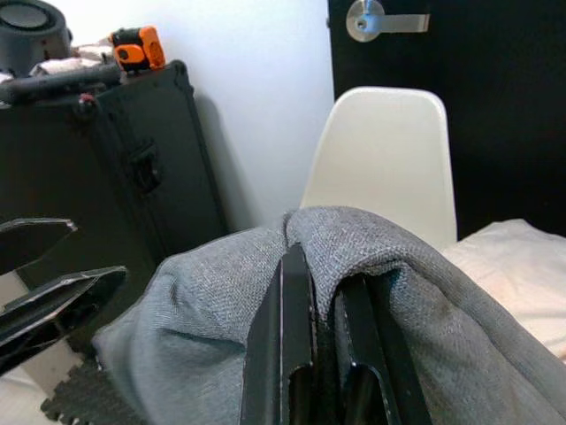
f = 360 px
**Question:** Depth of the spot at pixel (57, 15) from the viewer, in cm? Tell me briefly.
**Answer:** Looks like 76.4 cm.

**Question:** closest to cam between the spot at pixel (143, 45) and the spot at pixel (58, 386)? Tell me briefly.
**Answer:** Going with the spot at pixel (143, 45).

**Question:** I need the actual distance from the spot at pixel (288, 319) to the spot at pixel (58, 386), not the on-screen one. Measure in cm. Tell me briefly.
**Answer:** Estimated: 125.5 cm.

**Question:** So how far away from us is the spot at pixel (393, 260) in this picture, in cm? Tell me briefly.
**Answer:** 8.9 cm, roughly.

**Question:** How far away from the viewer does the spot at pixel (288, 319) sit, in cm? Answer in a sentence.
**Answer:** That's 7.4 cm.

